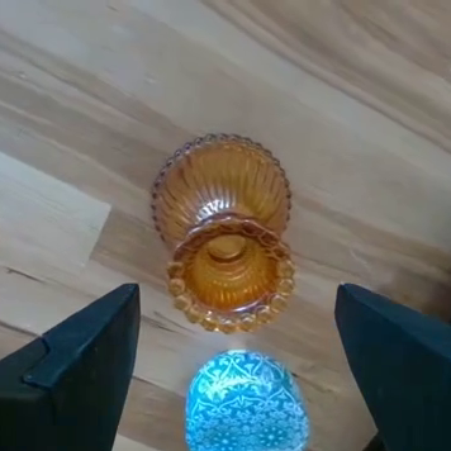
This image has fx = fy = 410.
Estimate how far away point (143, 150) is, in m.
0.20
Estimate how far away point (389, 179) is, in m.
0.21
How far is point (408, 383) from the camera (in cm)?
7.5
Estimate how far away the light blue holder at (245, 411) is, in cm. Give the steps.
Actual span ≈ 5.9 cm
Edge pixels: (186, 402), (303, 402)
Span in pixels = 303 − 186 = 117 px
Distance from the camera = focal length × actual span ÷ span in pixels = 410 × 5.9 ÷ 117 = 20.7 cm
